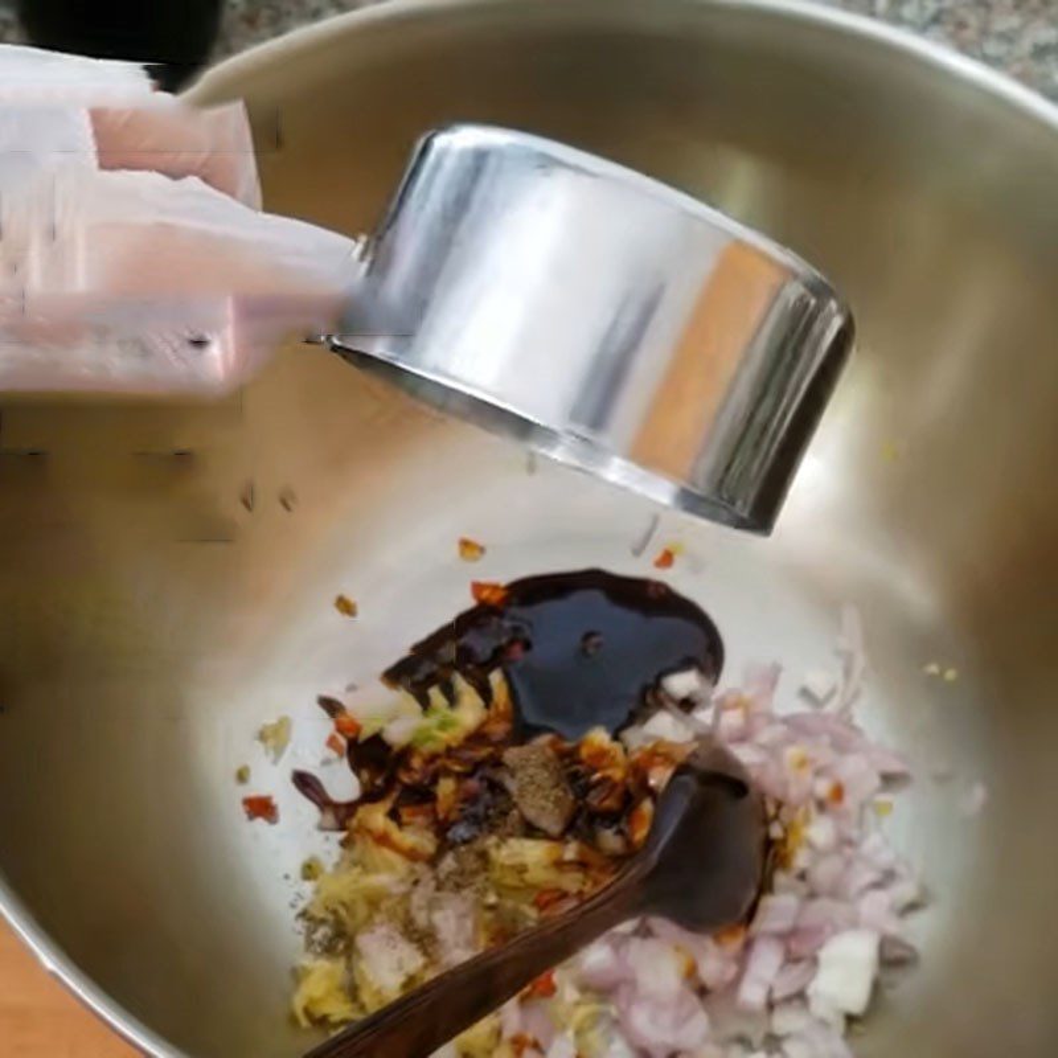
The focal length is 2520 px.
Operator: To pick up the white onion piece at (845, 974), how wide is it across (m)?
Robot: Around 0.01 m across.
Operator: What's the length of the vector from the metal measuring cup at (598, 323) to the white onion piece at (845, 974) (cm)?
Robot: Just about 12 cm.
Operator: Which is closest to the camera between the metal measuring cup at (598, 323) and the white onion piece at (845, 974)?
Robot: The metal measuring cup is in front.
